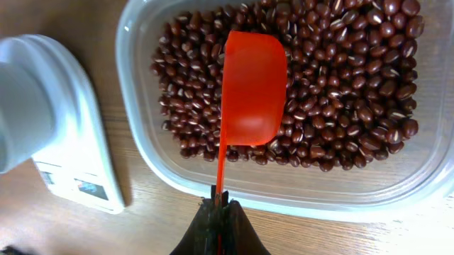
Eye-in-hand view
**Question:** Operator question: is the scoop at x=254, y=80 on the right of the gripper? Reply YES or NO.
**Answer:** YES

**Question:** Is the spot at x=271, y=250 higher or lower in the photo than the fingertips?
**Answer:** The spot at x=271, y=250 is lower in the photo.

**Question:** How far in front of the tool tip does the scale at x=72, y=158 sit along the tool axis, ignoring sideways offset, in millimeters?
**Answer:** The scale at x=72, y=158: 170 millimeters.

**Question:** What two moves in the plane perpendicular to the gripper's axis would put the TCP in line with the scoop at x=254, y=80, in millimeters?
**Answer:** You'd move 13 millimeters right and 48 millimeters up.

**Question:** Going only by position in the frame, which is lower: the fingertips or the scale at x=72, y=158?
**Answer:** In the frame, the fingertips appear lower than the scale at x=72, y=158.

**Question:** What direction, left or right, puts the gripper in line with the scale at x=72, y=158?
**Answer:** Left, I think.

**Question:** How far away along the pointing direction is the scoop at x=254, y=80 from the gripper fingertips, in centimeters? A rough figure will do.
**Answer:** Close to 3 centimeters.

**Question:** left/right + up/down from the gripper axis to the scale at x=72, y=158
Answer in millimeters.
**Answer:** Go 192 millimeters left and 82 millimeters down.

